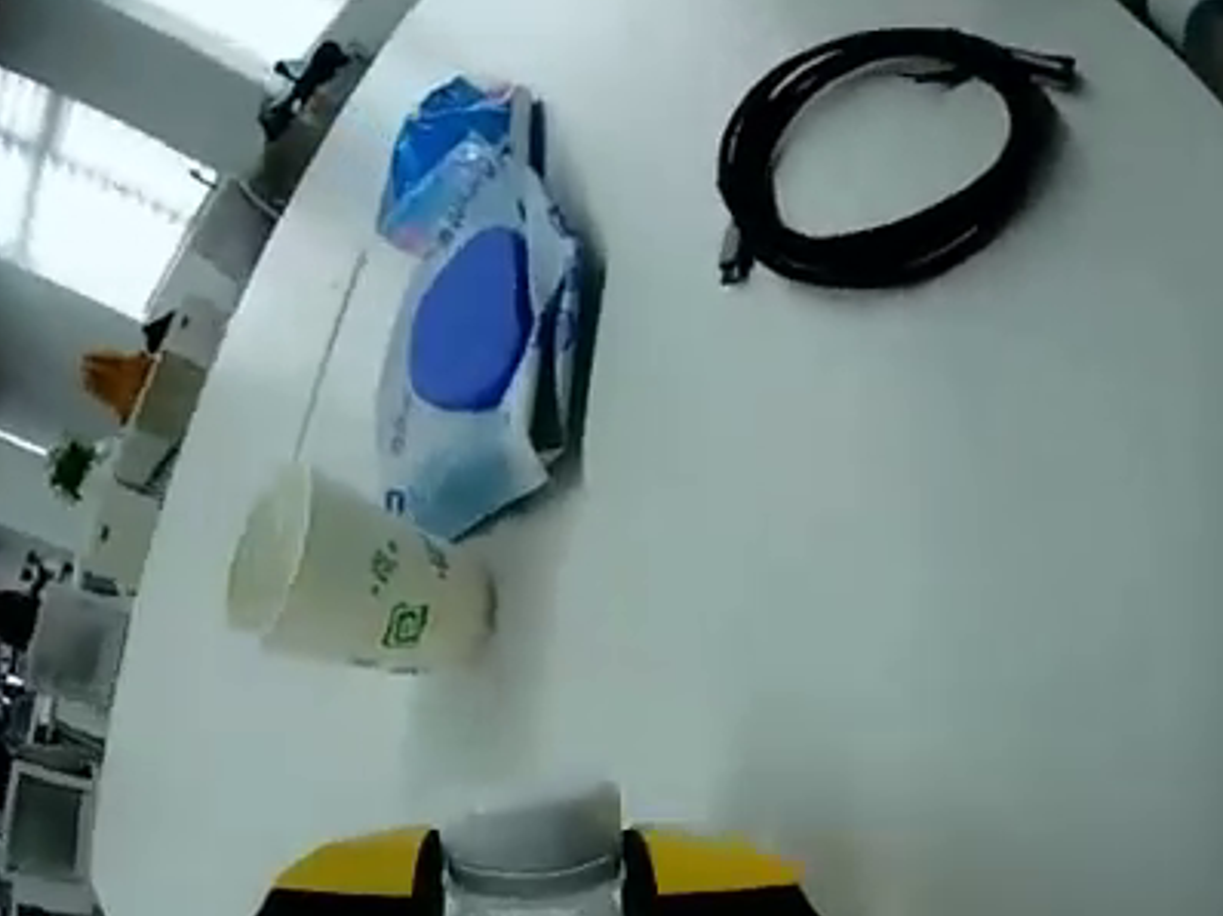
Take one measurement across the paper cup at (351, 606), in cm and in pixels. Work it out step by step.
Physical size ~ 5.4 cm
Edges: (324, 658), (398, 517)
Size in the image = sqrt((398 - 324)**2 + (658 - 517)**2) = 159 px
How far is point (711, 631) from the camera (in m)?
0.180
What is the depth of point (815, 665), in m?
0.155
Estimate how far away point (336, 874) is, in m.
0.085
